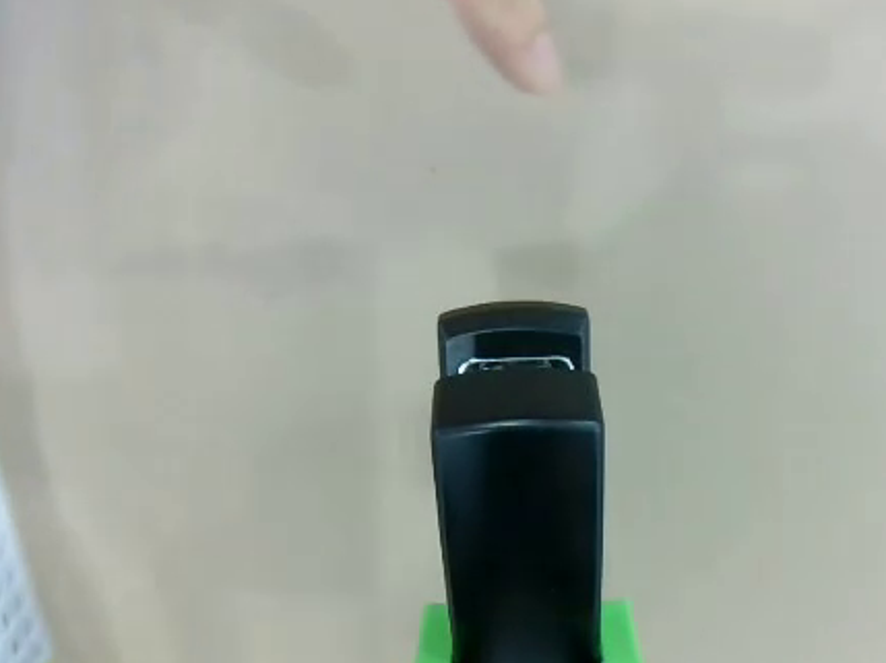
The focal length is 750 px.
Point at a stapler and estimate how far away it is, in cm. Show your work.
Position in the image: (519, 550)
Opposite edges: (442, 561), (601, 559)
Apparent span = sqrt((601 - 442)**2 + (561 - 559)**2) = 159 px
Actual span ~ 2.5 cm
Distance from the camera = focal length * actual span / apparent span = 750 * 2.5 / 159 = 11.8 cm
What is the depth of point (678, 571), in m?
0.253
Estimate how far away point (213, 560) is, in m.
0.244
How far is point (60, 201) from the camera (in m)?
0.193
